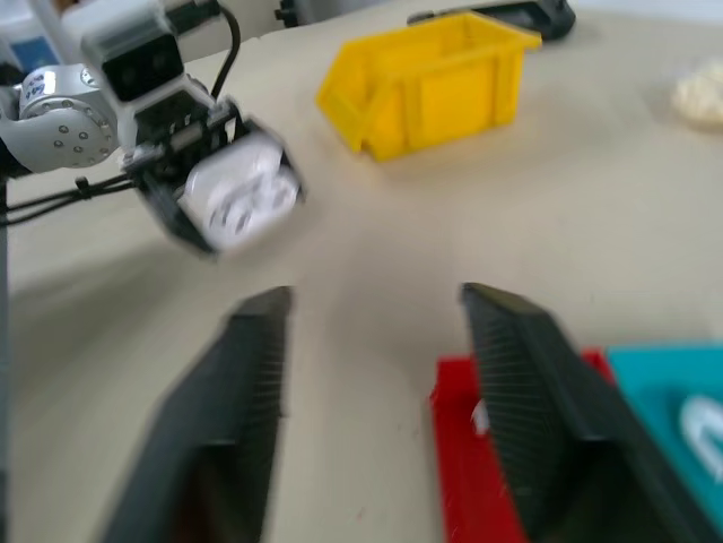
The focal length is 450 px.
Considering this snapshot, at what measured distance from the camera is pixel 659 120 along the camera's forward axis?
1.237ft

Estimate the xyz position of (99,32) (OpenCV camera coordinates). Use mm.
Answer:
(-126, -118, 218)

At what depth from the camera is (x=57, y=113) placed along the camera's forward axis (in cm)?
29.1

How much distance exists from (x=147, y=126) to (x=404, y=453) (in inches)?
8.54

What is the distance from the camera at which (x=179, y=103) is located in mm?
249

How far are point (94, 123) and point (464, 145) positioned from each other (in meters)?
0.292

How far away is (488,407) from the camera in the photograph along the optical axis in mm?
86

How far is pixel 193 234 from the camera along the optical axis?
0.766 feet

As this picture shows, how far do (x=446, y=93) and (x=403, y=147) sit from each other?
0.056 meters

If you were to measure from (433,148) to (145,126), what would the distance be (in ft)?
0.802

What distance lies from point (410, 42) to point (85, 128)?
0.318m

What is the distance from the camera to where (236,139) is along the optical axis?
0.811ft

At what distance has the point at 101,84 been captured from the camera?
233 millimetres

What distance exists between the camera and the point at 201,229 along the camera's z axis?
0.228 m

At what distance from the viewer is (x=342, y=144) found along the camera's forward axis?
0.431 m

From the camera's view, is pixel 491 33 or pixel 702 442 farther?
pixel 491 33

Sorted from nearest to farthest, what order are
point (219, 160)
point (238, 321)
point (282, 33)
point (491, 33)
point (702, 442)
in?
1. point (238, 321)
2. point (702, 442)
3. point (219, 160)
4. point (491, 33)
5. point (282, 33)

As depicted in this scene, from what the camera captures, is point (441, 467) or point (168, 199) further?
point (168, 199)

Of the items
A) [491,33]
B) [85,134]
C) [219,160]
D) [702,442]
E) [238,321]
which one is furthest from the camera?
[491,33]

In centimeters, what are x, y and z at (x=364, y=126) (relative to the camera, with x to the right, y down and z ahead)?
(0.8, -11.9, 36.7)

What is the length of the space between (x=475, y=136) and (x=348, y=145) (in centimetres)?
11.8

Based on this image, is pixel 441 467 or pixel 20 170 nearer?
pixel 441 467

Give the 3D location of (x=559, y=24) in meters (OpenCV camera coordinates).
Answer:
(0.258, -0.311, 0.554)
